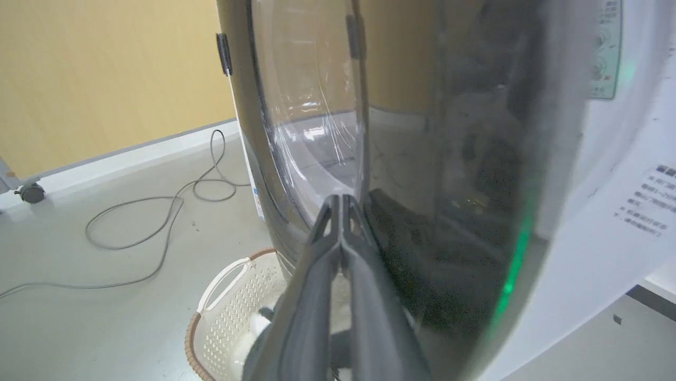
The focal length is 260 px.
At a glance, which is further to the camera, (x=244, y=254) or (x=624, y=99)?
(x=244, y=254)

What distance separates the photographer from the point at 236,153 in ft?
3.577

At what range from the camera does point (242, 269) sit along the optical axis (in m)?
0.483

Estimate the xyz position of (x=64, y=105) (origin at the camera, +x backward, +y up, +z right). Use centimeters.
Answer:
(-75.1, 25.6, -83.8)

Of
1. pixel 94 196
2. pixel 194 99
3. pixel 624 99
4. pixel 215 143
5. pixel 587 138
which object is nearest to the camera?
pixel 624 99

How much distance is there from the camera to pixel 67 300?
0.562 meters

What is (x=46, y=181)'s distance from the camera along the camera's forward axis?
2.674ft

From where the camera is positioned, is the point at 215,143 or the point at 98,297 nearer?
the point at 98,297

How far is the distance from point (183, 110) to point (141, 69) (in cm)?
19.2

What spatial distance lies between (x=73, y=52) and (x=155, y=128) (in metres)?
0.319

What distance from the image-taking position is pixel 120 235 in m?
0.721

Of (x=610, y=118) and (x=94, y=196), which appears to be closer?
(x=610, y=118)

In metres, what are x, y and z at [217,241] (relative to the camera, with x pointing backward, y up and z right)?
(-0.724, -0.148, -0.336)

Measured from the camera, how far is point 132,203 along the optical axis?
82.5cm

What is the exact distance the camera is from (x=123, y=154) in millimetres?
941

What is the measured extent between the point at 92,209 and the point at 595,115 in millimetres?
1151

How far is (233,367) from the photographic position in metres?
0.471

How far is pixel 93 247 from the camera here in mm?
681

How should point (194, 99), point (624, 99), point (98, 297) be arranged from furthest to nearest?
point (194, 99), point (98, 297), point (624, 99)

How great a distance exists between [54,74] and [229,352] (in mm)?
919

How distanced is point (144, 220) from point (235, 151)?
0.445 metres

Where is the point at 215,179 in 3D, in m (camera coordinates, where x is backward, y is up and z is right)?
(-0.942, 0.036, -0.443)
